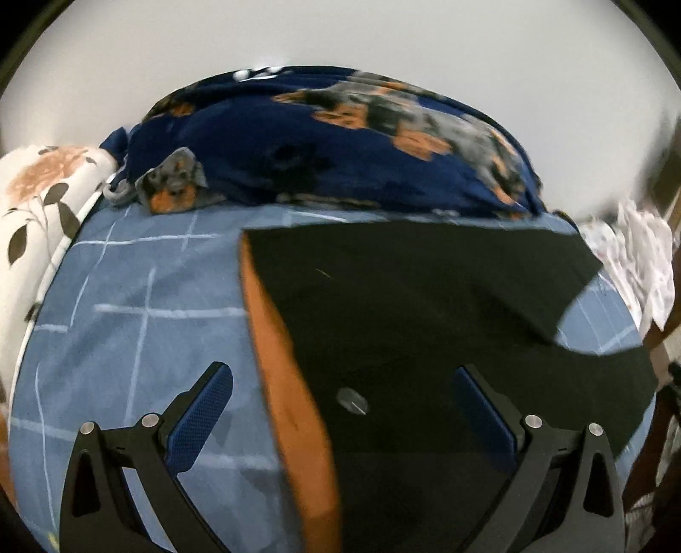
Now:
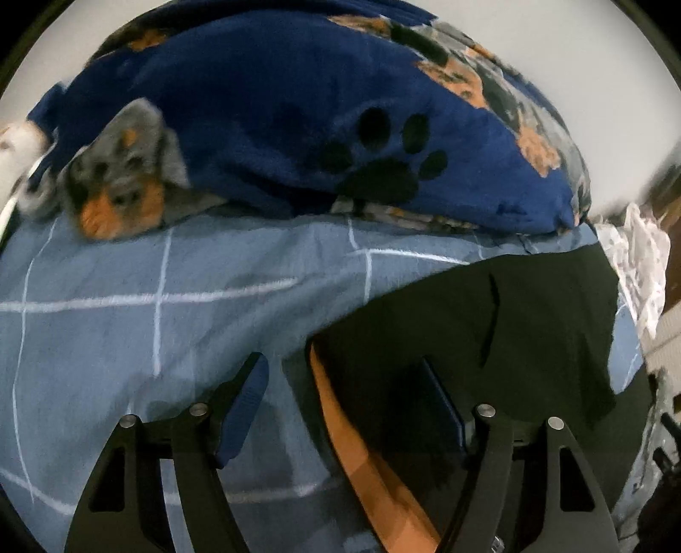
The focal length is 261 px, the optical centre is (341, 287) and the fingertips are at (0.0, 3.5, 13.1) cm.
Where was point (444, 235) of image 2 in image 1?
[352, 210]
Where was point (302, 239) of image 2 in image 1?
[259, 212]
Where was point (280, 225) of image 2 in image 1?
[251, 208]
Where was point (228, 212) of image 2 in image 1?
[228, 203]
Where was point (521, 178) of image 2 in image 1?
[399, 164]
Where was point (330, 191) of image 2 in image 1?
[271, 189]
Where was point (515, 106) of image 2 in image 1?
[399, 120]
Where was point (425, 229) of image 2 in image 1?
[338, 207]
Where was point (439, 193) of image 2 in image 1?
[335, 181]
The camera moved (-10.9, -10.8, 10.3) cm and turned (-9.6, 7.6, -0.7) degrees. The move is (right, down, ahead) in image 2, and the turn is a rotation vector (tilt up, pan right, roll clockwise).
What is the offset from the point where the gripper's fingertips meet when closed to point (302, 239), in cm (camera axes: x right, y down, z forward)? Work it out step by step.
Same point in image 1: (259, 212)
Lens distortion: too large to triangulate
Estimated depth: about 14.9 cm
Right of the camera = (x - centre x) * depth / focal length = (302 - 341) * 14.9 / 261 = -2.2 cm
Down from the camera = (y - centre y) * depth / focal length = (239 - 287) * 14.9 / 261 = -2.7 cm
Offset = (right, down, depth) - fingertips = (-2.2, -2.7, 14.9) - (0.0, 3.5, 13.1) = (-2.2, -6.2, 1.8) cm
Between the fingers? no
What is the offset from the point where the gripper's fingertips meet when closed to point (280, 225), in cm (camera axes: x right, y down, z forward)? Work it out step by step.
Same point in image 1: (251, 208)
Lens distortion: too large to triangulate
Estimated depth: about 15.3 cm
Right of the camera: about -3.7 cm
Down from the camera: about -3.8 cm
Offset = (right, down, depth) - fingertips = (-3.7, -3.8, 15.3) - (0.0, 3.5, 13.1) = (-3.7, -7.3, 2.2) cm
Between the fingers? no
